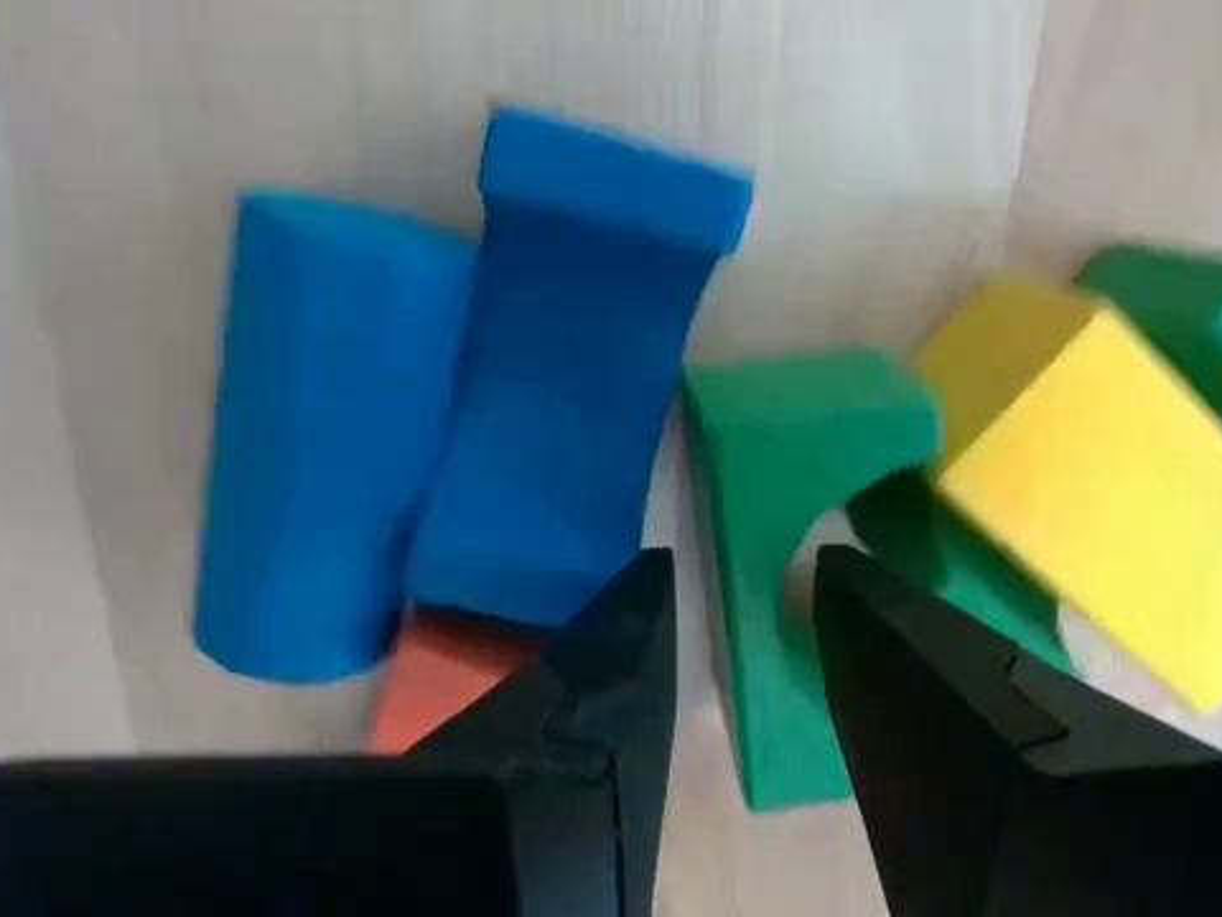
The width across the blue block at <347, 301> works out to 2.7cm.
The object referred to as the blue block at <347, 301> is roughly 6.2cm long.
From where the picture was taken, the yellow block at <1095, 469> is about 10.4cm away.
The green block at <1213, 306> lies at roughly 9.9cm from the camera.
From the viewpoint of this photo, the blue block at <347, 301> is 9.5cm away.
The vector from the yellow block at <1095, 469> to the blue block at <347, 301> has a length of 9.4cm.
